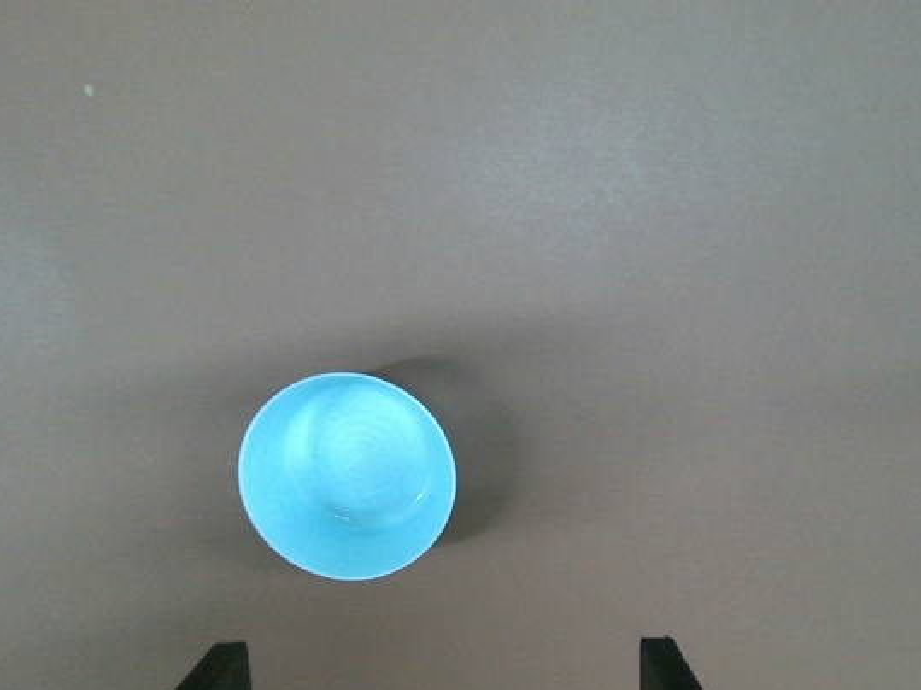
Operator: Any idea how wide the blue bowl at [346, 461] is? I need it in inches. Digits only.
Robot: 4.8
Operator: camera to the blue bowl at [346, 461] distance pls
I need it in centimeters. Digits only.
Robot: 40.3
